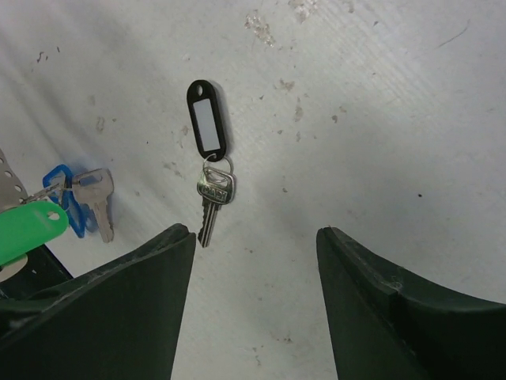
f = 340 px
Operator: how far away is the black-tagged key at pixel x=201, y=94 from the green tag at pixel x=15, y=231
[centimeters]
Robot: 11.6 centimeters
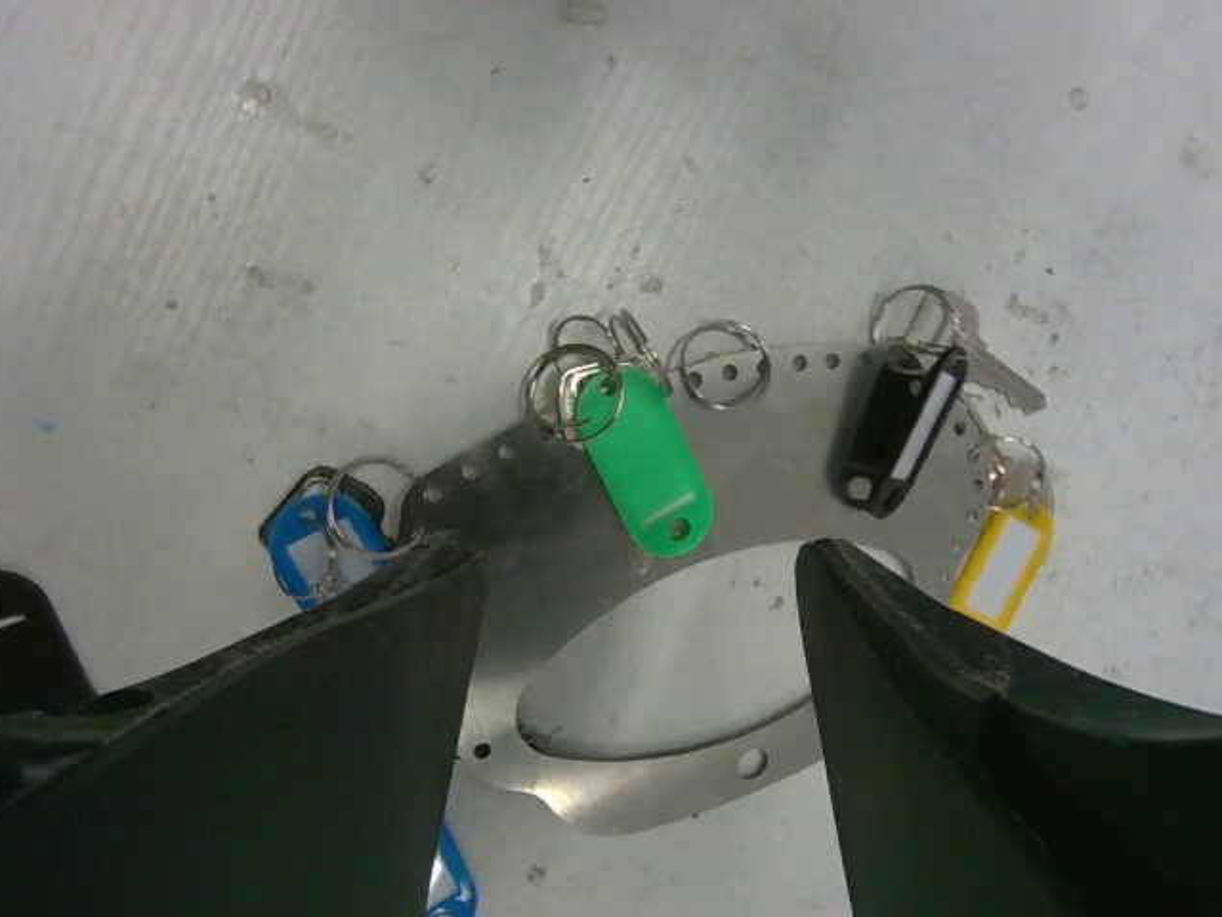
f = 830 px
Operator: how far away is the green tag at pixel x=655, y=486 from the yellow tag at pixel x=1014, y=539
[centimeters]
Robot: 12.0 centimeters
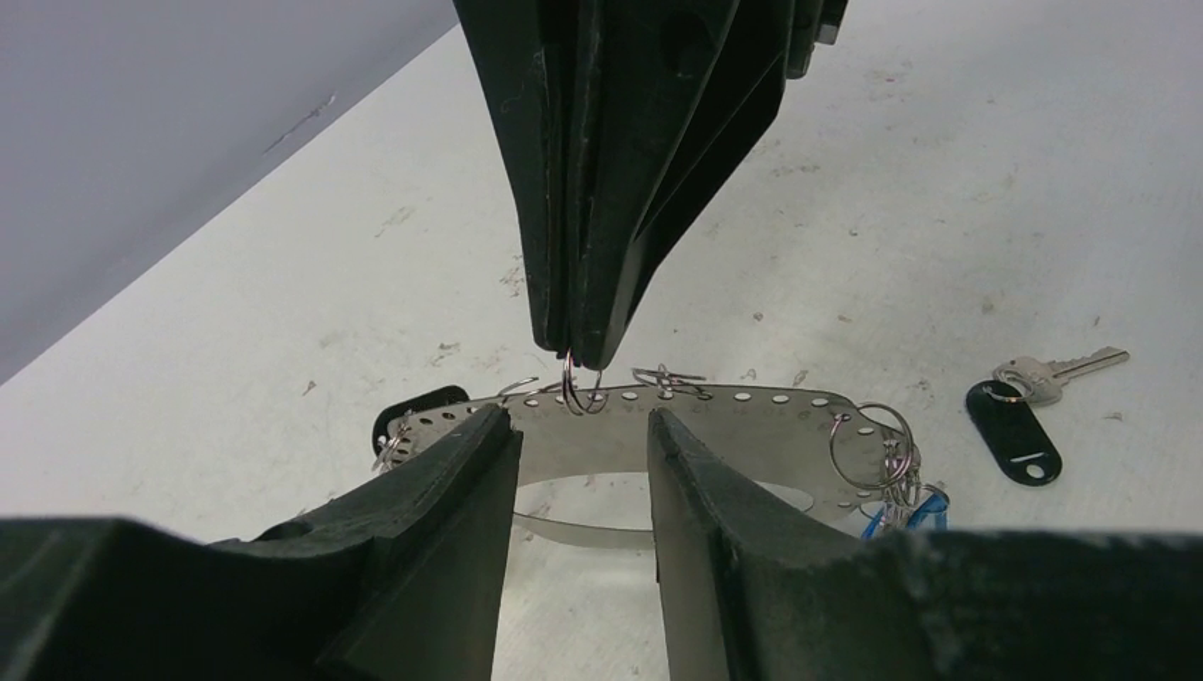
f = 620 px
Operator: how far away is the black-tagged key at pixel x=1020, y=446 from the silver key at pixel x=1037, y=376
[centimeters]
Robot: 3.7 centimeters
